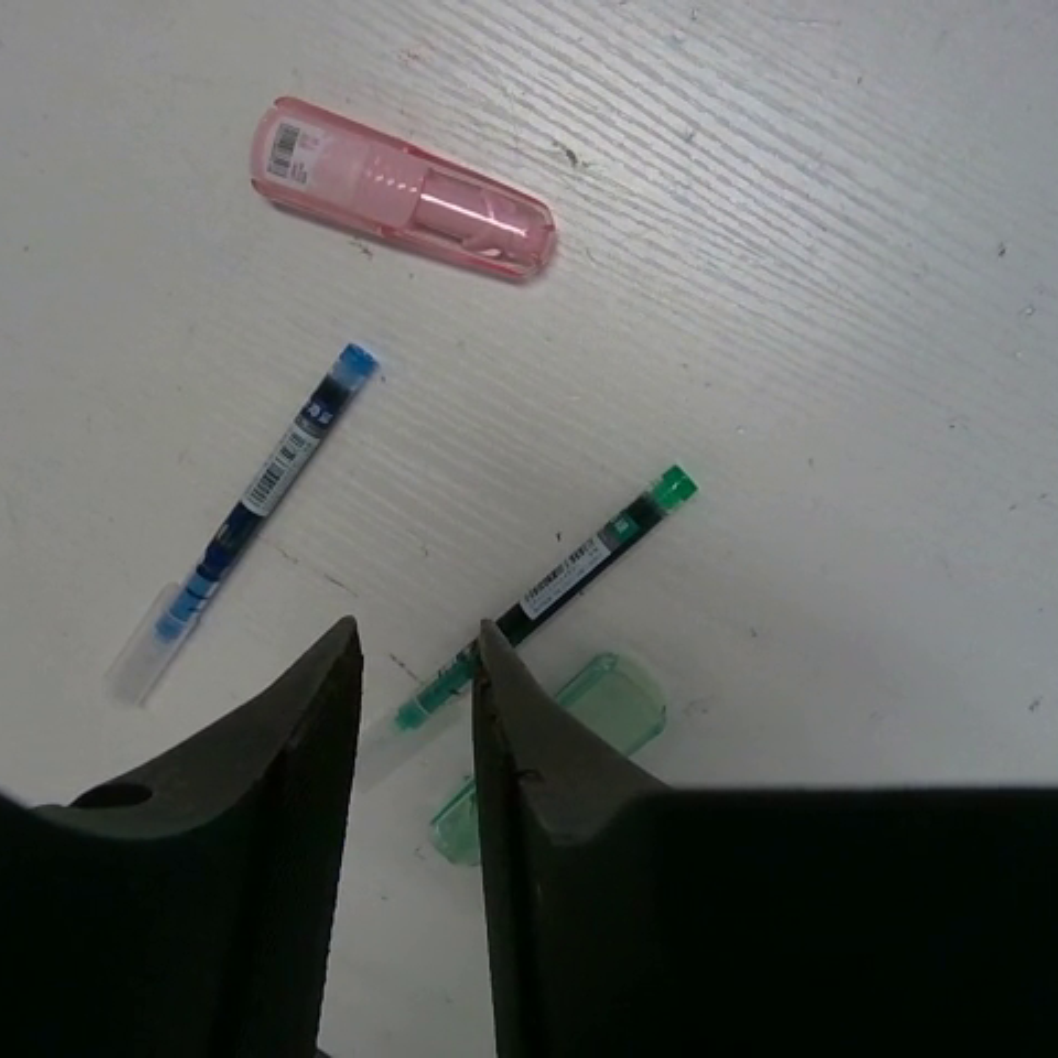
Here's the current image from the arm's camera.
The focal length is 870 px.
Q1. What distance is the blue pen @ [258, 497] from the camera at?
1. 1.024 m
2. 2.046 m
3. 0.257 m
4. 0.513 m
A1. 3

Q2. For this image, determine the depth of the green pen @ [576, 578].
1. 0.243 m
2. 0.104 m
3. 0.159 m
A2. 1

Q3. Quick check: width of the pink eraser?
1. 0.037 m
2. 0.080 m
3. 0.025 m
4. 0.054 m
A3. 3

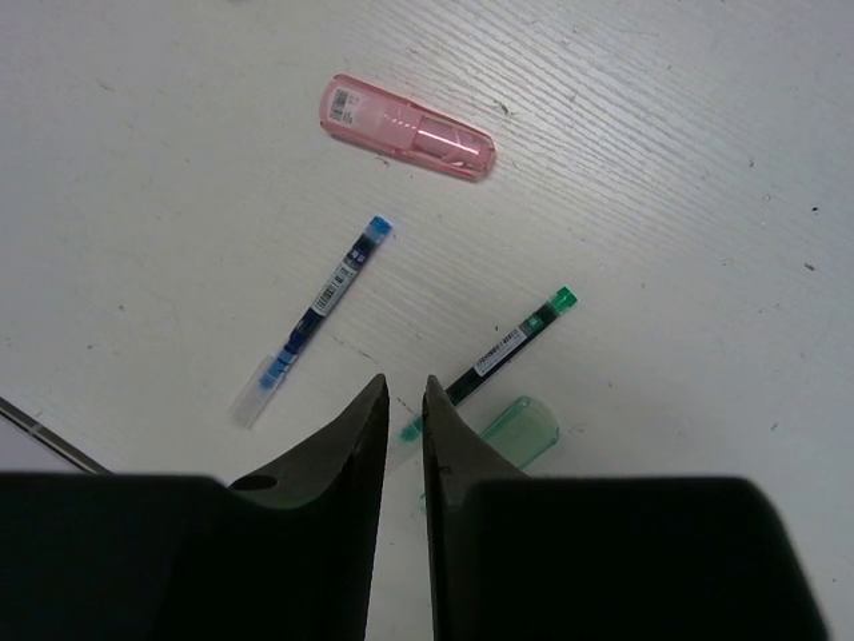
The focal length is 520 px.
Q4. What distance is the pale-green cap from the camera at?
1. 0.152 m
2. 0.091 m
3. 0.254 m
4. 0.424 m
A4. 3

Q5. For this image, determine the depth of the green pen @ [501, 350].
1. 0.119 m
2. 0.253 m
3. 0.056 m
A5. 2

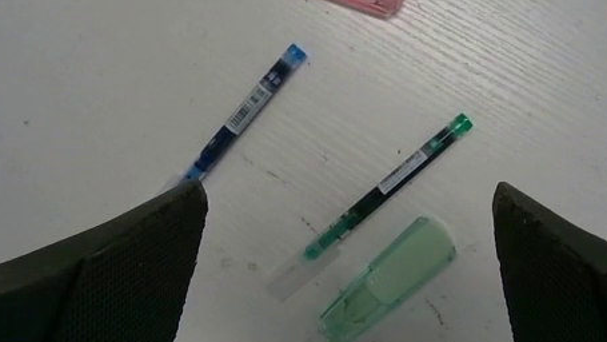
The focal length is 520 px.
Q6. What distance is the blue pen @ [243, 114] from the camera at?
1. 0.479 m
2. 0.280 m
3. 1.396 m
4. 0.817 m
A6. 2

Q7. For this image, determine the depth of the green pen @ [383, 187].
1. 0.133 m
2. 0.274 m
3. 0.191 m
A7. 2

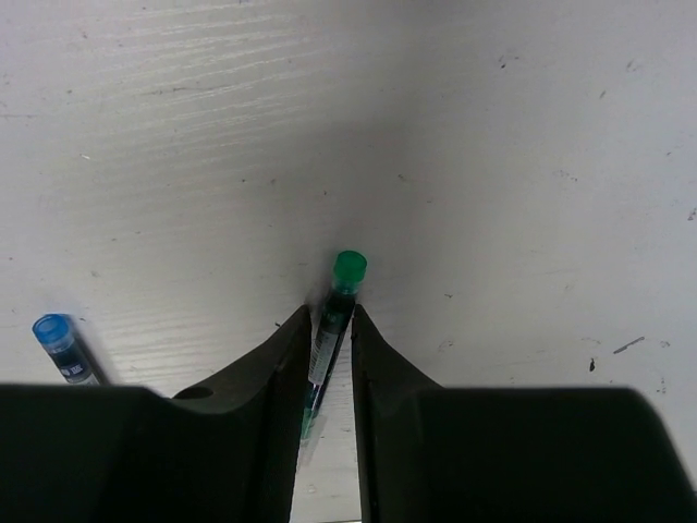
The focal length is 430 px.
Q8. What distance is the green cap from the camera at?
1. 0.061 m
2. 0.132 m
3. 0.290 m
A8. 2

